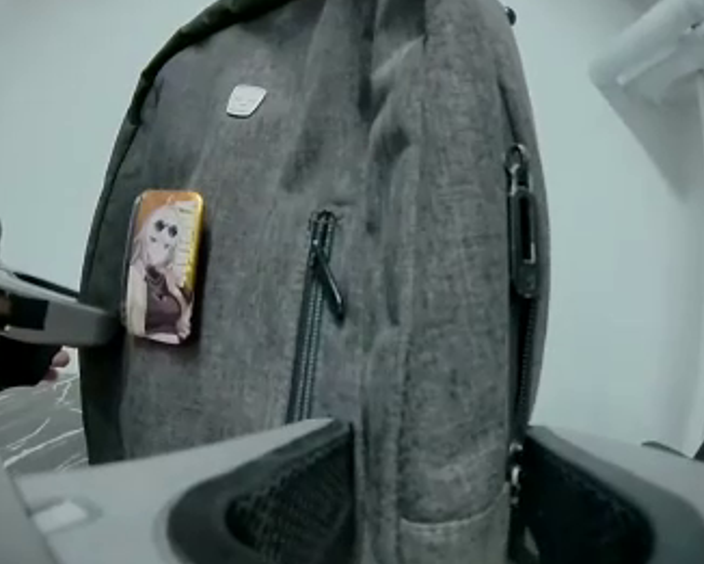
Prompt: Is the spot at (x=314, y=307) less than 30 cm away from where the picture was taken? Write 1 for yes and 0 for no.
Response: 1

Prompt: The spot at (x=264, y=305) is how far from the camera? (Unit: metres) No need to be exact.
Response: 0.15

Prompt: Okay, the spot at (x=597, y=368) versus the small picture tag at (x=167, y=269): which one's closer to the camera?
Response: small picture tag at (x=167, y=269)

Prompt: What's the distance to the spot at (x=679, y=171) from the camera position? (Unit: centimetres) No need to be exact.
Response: 89

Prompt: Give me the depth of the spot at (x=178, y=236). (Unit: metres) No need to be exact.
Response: 0.15

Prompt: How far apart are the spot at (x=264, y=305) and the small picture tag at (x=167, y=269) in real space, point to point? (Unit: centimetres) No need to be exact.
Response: 5

